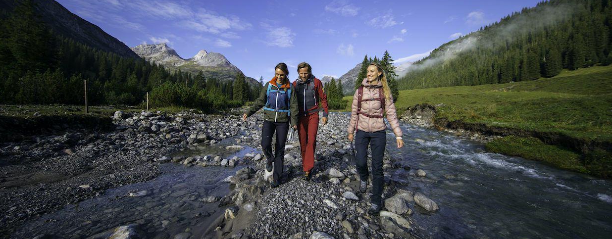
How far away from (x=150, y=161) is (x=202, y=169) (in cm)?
231

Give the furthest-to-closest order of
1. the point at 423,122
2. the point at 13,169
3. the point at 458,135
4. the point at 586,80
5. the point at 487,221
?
the point at 586,80 → the point at 423,122 → the point at 458,135 → the point at 13,169 → the point at 487,221

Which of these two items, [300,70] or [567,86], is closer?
[300,70]

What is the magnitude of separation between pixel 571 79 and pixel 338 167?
62912 millimetres

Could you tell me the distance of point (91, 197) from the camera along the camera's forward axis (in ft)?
15.0

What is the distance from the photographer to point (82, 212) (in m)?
3.96

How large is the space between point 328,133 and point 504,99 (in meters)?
33.2

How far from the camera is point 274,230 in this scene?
3393 mm

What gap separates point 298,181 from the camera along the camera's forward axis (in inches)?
206

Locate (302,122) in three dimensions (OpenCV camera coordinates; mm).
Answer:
(-86, 76, 5535)

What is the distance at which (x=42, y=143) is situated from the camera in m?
7.99

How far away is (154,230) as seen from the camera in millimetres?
3487

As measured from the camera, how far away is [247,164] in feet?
25.3

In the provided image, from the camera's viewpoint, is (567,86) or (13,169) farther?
(567,86)

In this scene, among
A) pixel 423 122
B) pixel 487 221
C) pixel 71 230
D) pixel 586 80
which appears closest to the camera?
pixel 71 230

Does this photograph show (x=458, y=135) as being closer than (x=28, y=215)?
No

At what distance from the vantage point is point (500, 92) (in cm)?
4298

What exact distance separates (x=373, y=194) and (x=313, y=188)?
1381 mm

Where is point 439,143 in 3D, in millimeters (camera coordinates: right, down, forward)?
(8297, 1470, 13234)

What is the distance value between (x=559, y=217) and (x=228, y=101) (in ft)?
185

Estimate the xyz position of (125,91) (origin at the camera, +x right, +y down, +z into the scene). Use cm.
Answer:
(-3070, -472, 3619)

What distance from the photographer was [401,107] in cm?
3890

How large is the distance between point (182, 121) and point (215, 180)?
43.2 ft
